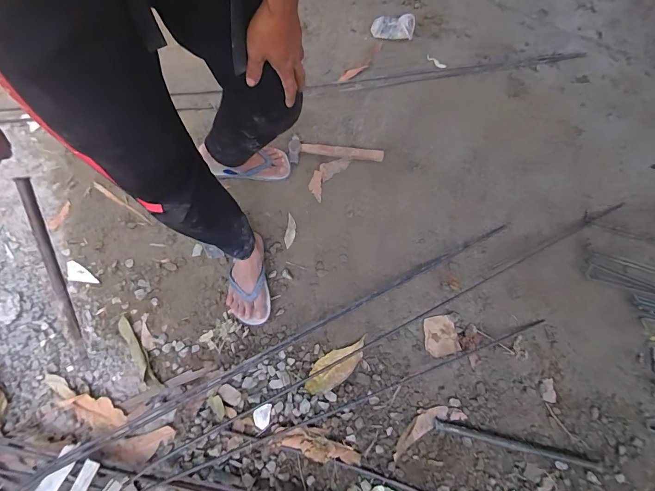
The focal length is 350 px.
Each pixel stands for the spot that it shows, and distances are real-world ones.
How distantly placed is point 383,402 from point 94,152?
821mm

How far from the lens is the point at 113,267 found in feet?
3.279

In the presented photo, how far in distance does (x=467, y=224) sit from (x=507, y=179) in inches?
8.24

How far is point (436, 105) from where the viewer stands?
1227 millimetres

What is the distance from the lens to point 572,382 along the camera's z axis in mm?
935

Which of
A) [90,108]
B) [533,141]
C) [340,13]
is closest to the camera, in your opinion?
[90,108]

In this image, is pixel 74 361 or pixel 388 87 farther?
pixel 388 87

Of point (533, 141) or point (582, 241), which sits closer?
point (582, 241)

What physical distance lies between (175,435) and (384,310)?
2.004 ft

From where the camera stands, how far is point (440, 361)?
3.099 ft

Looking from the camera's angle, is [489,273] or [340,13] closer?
[489,273]

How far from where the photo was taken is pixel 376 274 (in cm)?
100.6

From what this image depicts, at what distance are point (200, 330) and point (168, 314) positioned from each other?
0.101 m

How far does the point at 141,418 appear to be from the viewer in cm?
83.9

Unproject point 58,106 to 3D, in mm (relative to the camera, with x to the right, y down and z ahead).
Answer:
(-322, -166, 423)

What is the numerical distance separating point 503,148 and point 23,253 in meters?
1.477

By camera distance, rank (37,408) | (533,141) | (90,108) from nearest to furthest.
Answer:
(90,108) → (37,408) → (533,141)

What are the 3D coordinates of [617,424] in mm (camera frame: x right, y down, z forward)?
(736, 455, 898)

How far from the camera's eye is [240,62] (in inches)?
20.97

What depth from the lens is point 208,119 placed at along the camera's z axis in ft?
3.937

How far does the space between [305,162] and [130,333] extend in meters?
0.694

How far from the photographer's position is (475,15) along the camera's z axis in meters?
1.359

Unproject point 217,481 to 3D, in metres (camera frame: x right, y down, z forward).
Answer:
(-0.252, 0.542, 0.812)
